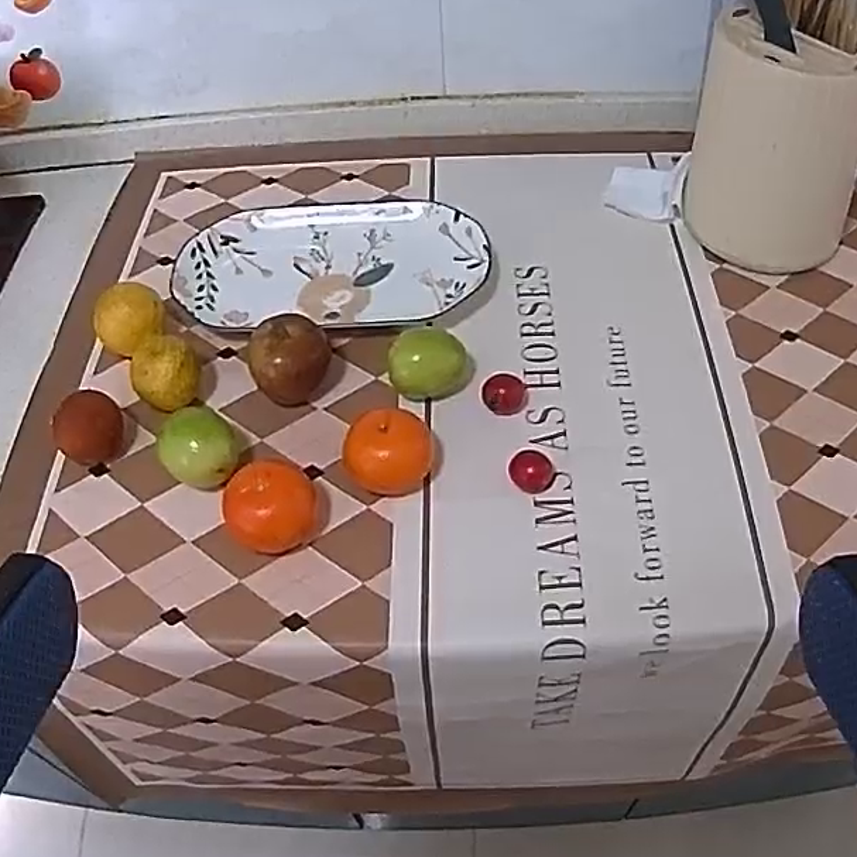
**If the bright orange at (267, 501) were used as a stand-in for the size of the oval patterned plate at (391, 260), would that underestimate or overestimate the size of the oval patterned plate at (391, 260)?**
underestimate

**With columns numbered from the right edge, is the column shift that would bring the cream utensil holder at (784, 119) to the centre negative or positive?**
positive

